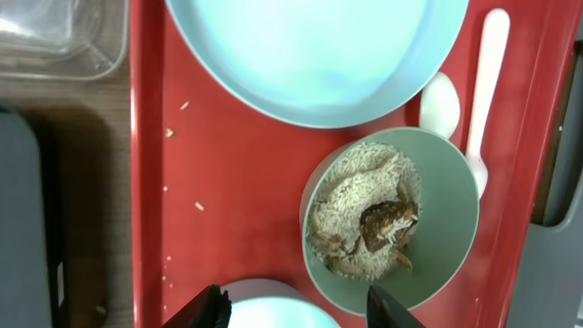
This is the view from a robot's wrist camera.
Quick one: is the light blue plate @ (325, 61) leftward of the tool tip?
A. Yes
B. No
B.
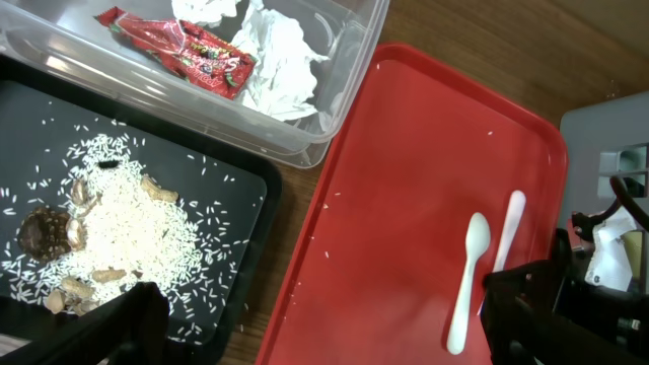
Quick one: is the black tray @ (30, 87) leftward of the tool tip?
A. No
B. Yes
B.
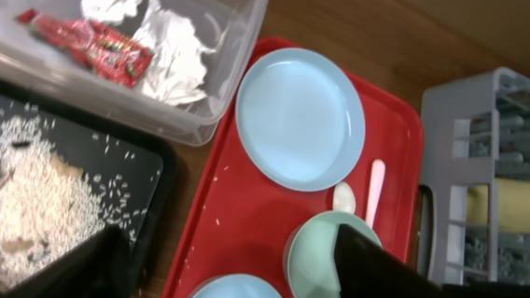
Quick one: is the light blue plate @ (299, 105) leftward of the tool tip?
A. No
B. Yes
A.
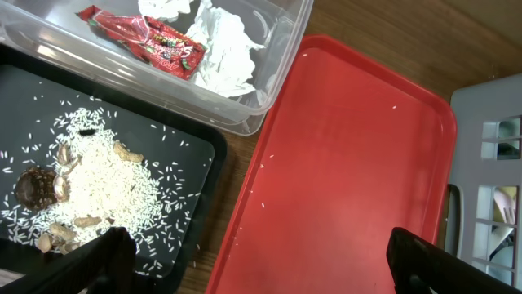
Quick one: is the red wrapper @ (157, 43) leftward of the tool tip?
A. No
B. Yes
B.
